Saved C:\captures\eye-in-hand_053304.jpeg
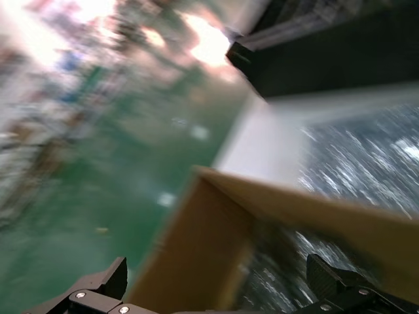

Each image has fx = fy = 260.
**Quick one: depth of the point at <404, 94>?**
Approximately 14.6 inches.

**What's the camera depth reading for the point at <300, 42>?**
Approximately 15.6 inches.

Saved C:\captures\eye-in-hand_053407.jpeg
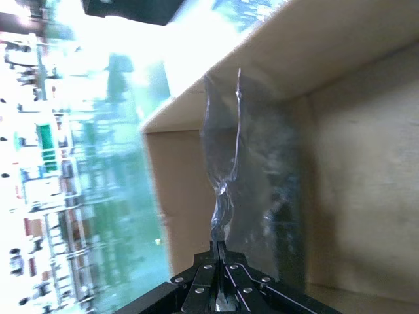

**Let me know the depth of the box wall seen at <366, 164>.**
Approximately 9.9 inches.

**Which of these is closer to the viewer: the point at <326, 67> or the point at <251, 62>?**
The point at <251, 62>.

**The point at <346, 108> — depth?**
Approximately 10.3 inches.

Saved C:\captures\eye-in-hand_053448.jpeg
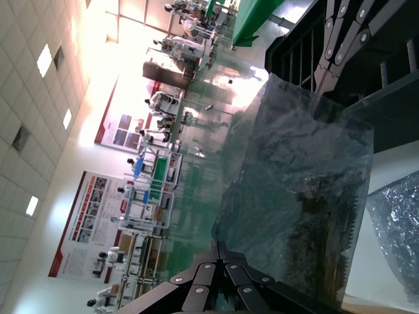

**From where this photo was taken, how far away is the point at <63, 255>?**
Approximately 245.3 inches.

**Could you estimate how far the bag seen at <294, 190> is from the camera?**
Approximately 7.1 inches.

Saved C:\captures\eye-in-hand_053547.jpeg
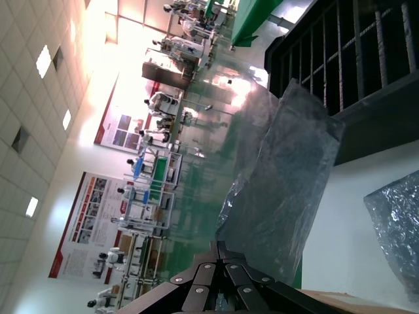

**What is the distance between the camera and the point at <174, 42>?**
Approximately 229.8 inches.

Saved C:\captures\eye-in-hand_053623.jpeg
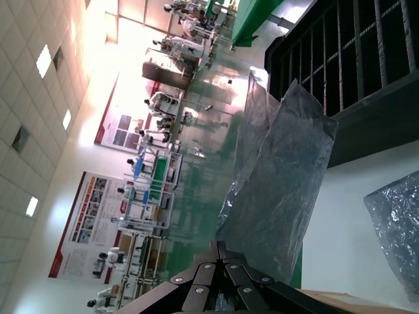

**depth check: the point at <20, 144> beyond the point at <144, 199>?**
Nope.

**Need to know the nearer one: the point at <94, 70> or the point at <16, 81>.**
The point at <16, 81>.

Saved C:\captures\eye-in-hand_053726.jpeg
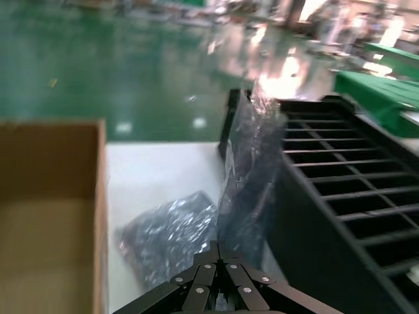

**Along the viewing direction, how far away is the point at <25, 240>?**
Approximately 14.2 inches.

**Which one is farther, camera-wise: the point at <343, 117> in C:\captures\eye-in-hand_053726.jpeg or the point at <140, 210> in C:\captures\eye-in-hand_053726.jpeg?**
The point at <343, 117> in C:\captures\eye-in-hand_053726.jpeg.

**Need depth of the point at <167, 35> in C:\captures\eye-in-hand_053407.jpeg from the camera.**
Approximately 20.7 inches.

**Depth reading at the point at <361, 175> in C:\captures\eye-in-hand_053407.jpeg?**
Approximately 10.1 inches.

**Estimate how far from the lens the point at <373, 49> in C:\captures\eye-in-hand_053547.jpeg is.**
Approximately 16.0 inches.

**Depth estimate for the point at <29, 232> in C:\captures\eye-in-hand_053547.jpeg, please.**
Approximately 238.2 inches.

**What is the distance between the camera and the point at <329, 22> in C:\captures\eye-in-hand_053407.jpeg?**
Approximately 6.5 inches.

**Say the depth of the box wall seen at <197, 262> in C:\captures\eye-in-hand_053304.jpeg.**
Approximately 13.5 inches.

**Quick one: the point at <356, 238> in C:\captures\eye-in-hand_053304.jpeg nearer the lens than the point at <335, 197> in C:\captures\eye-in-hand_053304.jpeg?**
Yep.

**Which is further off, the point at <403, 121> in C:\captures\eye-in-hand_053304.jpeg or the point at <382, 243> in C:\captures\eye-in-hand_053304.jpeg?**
The point at <403, 121> in C:\captures\eye-in-hand_053304.jpeg.

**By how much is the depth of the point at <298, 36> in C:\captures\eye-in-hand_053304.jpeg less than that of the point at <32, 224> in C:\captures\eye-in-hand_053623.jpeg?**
224.7 inches.

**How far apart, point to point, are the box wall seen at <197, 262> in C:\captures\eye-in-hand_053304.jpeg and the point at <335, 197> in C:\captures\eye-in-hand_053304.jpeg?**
Approximately 8.2 inches.

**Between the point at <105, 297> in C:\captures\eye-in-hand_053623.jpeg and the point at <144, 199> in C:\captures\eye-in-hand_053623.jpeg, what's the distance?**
Approximately 92.9 inches.

